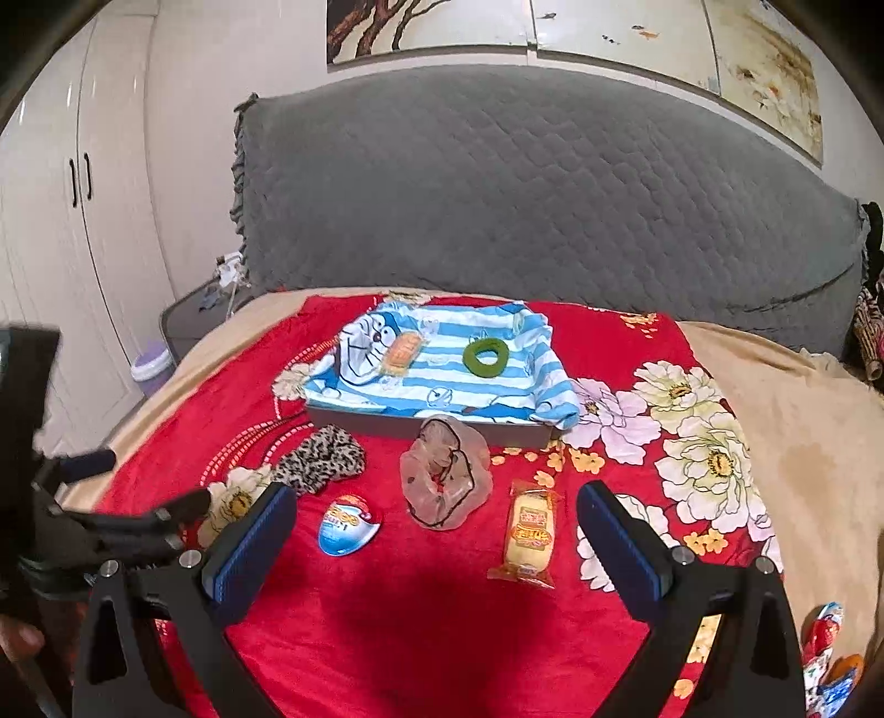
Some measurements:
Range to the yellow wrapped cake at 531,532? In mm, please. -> 260 mm
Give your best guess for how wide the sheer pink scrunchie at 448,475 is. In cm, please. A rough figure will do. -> 8 cm
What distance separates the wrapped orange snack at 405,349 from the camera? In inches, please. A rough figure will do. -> 20 in
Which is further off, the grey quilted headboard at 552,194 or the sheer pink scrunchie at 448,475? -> the grey quilted headboard
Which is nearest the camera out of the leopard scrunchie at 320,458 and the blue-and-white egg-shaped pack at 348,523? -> the blue-and-white egg-shaped pack
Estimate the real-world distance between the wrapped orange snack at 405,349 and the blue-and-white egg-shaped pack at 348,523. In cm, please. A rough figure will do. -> 29 cm
